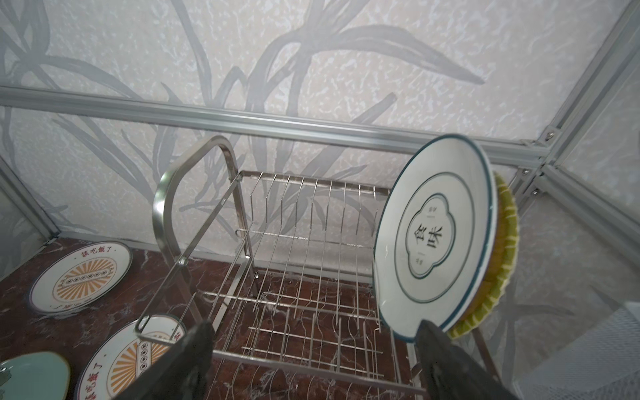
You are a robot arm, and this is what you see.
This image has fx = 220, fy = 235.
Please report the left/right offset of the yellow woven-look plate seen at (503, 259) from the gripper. Right 14 centimetres.
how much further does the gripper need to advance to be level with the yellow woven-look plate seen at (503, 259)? ~7 centimetres.
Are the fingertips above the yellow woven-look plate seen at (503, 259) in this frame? No.
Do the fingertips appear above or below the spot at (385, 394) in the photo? Above.
